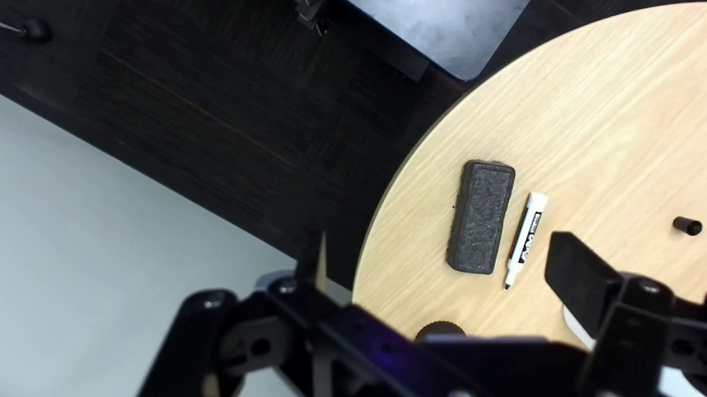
i need the depth for point 673,58
Reply in plain English.
It's roughly 441 millimeters from the lens.
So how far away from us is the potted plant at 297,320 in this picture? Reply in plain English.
There isn't a potted plant in this view.
I want to know how far point 215,50 is from the camera. Reply in plain English.
1126 millimeters from the camera.
What depth would a depth sensor at the camera report for the desk at 612,109? Reply in plain English.
Estimated at 452 millimeters.
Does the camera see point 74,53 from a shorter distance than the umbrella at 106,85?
I don't see the umbrella anywhere in the frame.
